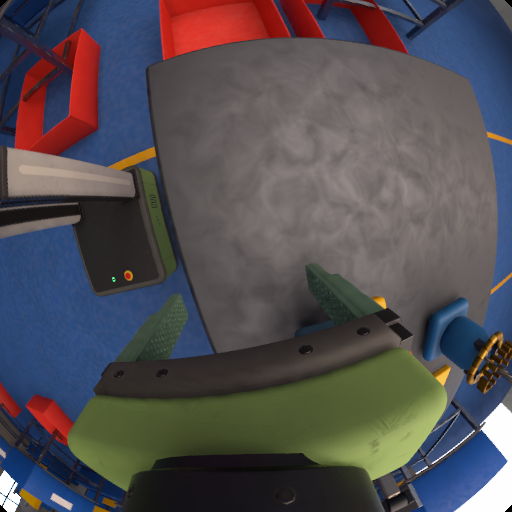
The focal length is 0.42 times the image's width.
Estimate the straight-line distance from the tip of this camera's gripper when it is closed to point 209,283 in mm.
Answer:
199

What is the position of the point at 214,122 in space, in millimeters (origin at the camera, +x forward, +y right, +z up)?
(306, -69, 222)

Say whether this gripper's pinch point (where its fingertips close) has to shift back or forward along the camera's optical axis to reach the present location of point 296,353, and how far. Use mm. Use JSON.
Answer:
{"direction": "back", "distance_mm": 120}

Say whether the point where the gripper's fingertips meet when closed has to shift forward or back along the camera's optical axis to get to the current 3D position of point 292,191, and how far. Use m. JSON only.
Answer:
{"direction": "forward", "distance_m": 0.157}

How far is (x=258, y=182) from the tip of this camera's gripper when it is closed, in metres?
0.213

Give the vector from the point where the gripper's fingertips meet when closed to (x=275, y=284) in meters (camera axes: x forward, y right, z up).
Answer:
(0.191, 0.044, -0.019)

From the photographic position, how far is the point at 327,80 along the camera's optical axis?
0.959 feet

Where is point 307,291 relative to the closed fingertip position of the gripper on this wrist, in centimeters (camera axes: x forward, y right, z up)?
(19.8, 10.4, -3.3)

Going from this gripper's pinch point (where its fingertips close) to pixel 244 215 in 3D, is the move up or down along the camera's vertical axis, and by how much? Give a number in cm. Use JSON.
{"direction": "up", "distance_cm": 9.7}

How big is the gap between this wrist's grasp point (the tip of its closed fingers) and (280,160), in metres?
0.242

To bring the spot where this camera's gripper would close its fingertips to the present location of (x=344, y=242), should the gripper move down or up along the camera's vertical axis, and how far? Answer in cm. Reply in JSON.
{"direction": "up", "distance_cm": 5.6}

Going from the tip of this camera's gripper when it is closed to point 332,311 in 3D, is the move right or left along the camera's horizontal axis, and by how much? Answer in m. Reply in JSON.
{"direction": "right", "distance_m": 0.058}

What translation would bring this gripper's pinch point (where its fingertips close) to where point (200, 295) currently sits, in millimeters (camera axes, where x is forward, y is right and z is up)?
(189, -89, -39)

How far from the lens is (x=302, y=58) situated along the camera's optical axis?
0.916 feet

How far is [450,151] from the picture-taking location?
0.327 meters

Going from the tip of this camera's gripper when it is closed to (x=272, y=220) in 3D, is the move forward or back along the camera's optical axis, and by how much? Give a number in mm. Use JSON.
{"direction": "forward", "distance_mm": 166}

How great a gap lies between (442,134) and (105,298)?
71.19 inches

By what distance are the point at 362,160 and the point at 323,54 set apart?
0.239m

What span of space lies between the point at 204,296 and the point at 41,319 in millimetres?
2128

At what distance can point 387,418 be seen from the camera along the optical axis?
0.100 ft
